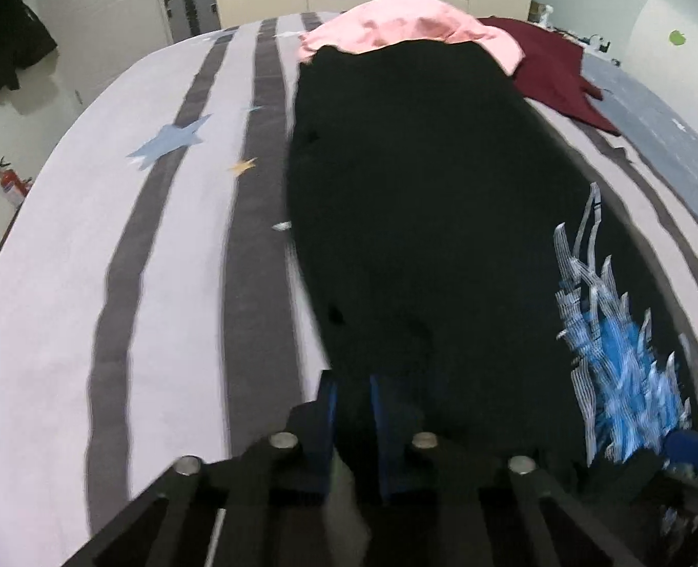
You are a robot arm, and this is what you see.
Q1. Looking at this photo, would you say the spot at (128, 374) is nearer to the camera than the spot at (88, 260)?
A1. Yes.

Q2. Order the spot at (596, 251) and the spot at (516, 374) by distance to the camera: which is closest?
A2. The spot at (516, 374).

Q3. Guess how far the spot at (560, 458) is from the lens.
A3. About 106 millimeters.

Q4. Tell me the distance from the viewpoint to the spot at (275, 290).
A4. About 167 millimeters.

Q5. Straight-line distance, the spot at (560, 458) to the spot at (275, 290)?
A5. About 169 millimeters.

